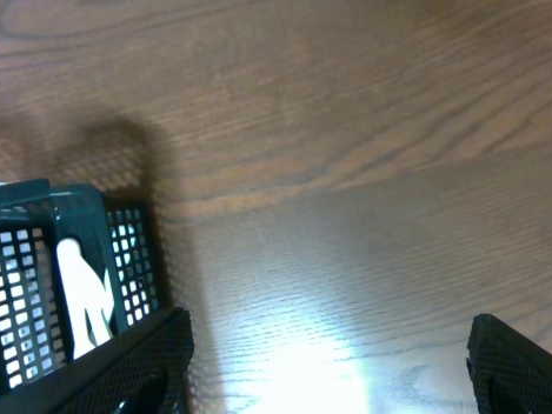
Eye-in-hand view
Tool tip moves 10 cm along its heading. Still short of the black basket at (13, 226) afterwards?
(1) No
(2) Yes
2
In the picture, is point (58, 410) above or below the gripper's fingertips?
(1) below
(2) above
1
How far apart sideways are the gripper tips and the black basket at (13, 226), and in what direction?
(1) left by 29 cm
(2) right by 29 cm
1
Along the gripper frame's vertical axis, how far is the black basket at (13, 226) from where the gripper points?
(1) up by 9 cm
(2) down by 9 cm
2
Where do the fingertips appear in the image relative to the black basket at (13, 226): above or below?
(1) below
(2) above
1
